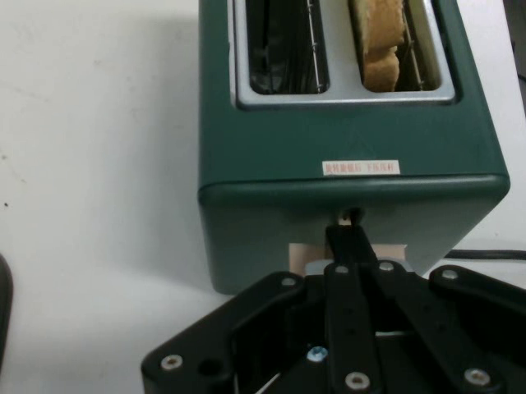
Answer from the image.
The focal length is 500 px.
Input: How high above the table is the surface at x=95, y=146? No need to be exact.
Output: Approx. 0 inches.
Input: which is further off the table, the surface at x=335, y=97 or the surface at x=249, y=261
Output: The surface at x=335, y=97.
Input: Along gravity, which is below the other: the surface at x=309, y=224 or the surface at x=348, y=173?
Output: The surface at x=309, y=224.
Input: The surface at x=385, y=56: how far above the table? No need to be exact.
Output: Approx. 6 inches.
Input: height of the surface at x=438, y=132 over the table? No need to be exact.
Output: Approx. 6 inches.
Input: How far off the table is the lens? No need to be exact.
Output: Approx. 13 inches.
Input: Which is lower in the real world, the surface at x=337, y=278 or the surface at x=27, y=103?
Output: The surface at x=27, y=103.
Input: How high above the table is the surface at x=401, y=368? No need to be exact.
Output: Approx. 8 inches.
